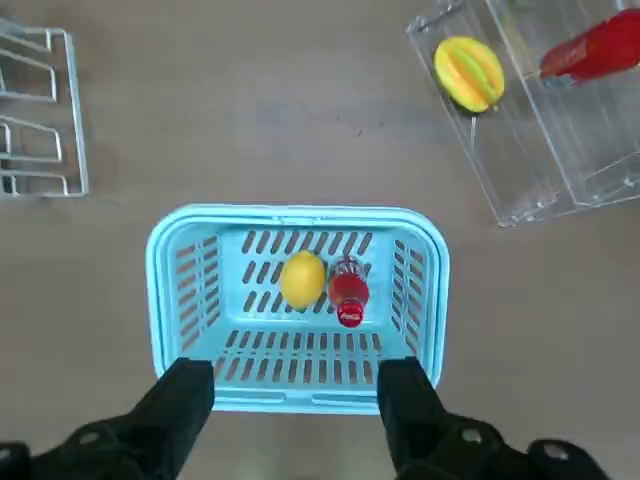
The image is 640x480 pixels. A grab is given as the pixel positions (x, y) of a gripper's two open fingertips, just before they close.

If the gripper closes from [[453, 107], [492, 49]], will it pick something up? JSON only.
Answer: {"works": true}

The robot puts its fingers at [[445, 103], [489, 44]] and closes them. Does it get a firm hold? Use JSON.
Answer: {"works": true}

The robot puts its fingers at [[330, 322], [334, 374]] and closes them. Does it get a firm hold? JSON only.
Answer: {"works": false, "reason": "misses"}

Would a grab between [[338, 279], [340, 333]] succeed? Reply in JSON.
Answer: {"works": true}

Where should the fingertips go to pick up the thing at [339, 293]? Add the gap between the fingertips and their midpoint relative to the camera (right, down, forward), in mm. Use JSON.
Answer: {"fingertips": [[323, 292], [378, 308]], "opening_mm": 65, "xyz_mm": [31, 63, 435]}

